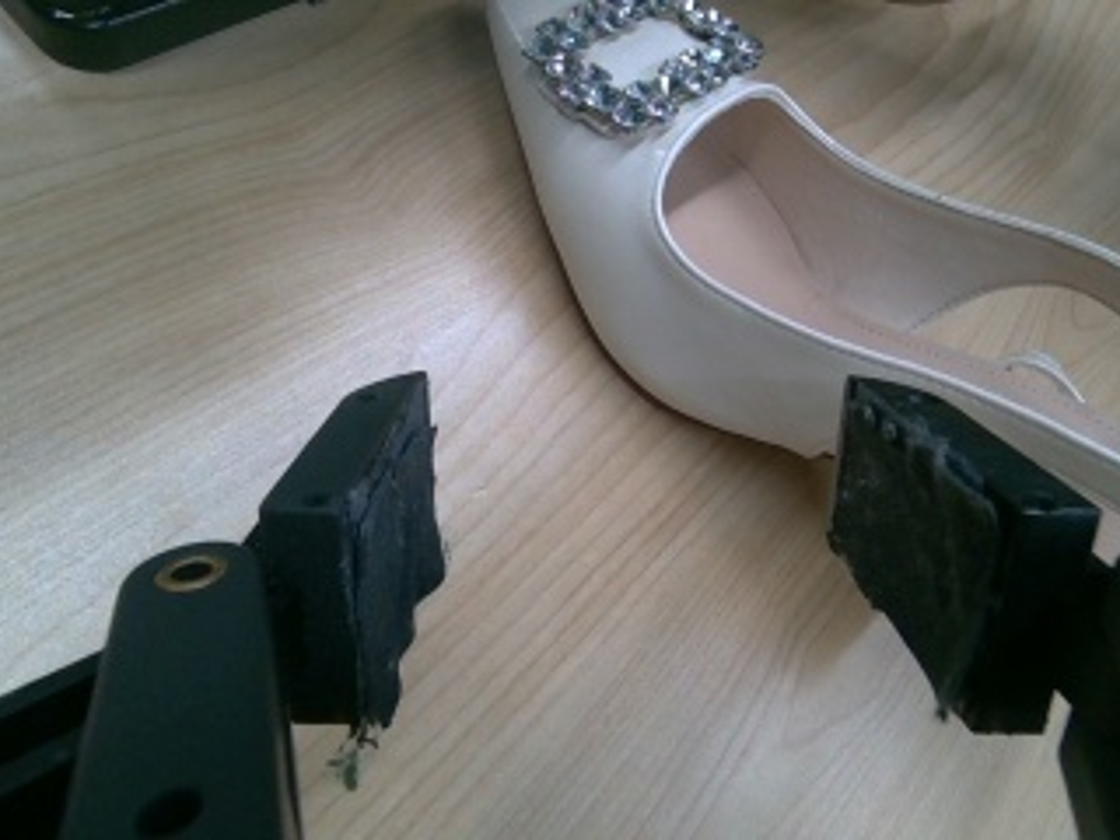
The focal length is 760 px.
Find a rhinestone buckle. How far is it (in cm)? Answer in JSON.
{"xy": [617, 110], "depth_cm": 17.5}
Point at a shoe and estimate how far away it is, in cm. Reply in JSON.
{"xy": [764, 260], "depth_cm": 21.6}
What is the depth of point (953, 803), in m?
0.194
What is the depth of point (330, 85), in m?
0.198
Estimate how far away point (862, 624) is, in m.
0.202
